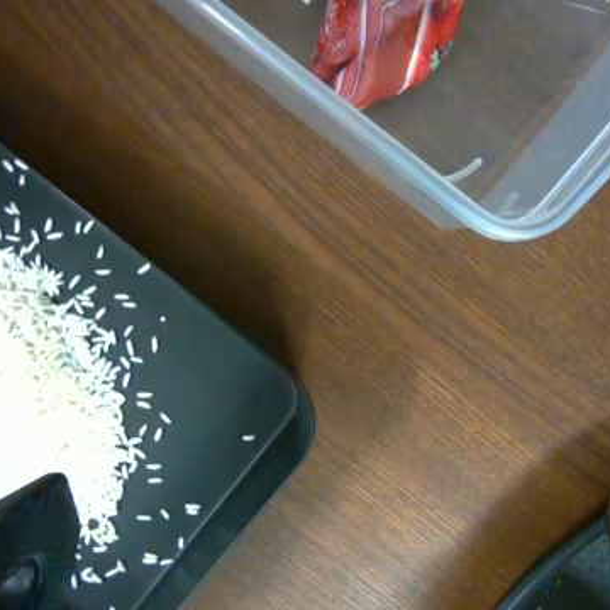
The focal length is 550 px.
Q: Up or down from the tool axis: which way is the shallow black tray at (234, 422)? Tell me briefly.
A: It's down in the gripper's frame.
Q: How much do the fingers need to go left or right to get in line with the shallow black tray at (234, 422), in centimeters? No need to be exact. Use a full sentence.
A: The left-right offset of the shallow black tray at (234, 422) with respect to the end effector is 5 centimeters to the left.
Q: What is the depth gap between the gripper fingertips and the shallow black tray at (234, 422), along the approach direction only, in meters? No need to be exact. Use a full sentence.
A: Counting only the direction the gripper points, the shallow black tray at (234, 422) is ahead of the jaw tips by 0.13 meters.
